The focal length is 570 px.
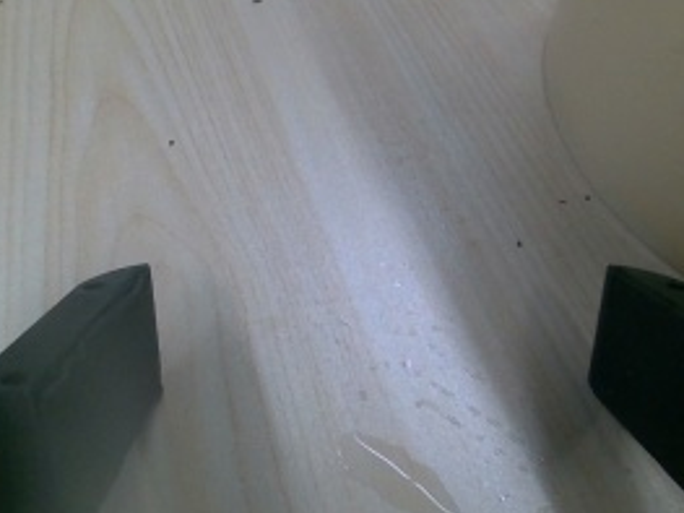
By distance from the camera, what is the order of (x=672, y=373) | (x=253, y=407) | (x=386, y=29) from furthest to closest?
(x=386, y=29) > (x=253, y=407) > (x=672, y=373)

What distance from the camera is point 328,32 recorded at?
14.9 centimetres

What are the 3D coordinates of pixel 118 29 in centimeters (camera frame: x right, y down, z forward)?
(-6.0, -6.0, 14.8)

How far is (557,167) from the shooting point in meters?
0.128

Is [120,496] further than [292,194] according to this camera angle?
No

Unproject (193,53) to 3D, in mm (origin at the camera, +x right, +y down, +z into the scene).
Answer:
(-38, -52, 144)

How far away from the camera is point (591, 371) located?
0.103 metres

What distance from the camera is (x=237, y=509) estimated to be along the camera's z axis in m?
0.092

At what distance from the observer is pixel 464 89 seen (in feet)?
0.458

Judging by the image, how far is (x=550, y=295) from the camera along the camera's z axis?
0.113 m

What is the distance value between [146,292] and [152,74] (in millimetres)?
79

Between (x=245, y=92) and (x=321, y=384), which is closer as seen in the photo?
(x=321, y=384)

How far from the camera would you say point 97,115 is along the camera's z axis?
133 mm

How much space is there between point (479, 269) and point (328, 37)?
75 millimetres

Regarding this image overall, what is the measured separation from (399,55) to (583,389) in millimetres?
91

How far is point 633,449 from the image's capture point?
0.091 meters

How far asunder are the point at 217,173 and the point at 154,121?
2.3 cm

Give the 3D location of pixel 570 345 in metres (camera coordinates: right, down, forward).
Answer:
(0.043, 0.017, 0.108)

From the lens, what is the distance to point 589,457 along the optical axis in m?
0.098

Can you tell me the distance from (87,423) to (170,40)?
0.366ft

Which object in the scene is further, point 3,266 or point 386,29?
point 386,29

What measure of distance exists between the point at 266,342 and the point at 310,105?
6.1 cm

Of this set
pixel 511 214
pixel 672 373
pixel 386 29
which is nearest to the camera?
pixel 672 373
